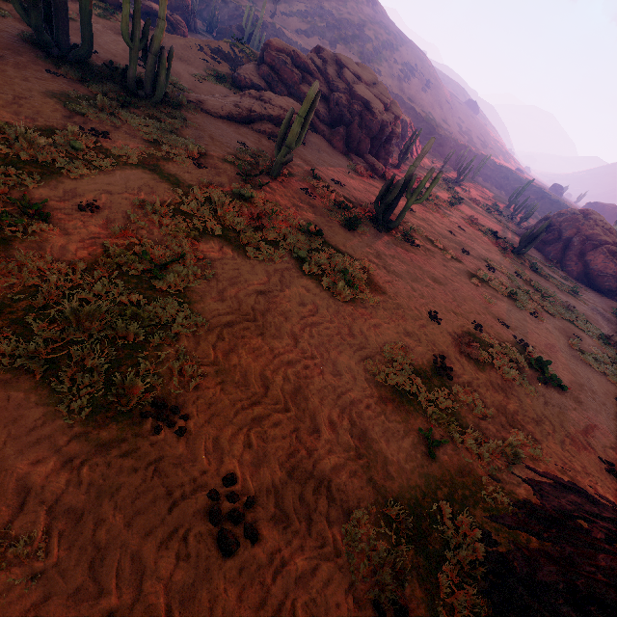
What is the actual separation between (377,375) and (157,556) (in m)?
4.75

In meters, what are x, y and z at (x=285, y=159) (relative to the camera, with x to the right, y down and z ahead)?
(-0.87, -5.73, 11.87)

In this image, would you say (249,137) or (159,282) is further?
(249,137)

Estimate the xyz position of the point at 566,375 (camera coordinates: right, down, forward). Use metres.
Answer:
(9.35, 2.43, 11.19)

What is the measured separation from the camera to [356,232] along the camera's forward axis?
12.3 metres

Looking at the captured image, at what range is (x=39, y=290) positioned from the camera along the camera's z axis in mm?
4676

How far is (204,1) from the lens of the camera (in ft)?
149

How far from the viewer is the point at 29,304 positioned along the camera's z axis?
4449 mm

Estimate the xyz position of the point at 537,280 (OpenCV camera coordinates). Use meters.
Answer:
(15.06, -1.87, 20.30)

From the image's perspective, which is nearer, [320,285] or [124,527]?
[124,527]

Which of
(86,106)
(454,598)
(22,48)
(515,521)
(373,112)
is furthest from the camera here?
(373,112)

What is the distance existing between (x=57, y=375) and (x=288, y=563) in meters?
3.68

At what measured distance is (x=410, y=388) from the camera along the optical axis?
265 inches

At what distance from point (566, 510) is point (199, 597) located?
5.84m

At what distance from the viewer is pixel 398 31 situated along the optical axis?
7350 cm

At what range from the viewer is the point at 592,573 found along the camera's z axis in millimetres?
4195

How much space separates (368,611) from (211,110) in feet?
58.4

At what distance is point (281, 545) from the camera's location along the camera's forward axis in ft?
12.1

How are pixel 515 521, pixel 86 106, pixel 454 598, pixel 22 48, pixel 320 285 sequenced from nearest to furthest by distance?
1. pixel 454 598
2. pixel 515 521
3. pixel 320 285
4. pixel 86 106
5. pixel 22 48

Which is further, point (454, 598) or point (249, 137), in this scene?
point (249, 137)

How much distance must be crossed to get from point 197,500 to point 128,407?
1470 mm

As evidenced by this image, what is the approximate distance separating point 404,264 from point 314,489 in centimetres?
957

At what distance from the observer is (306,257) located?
8789 mm
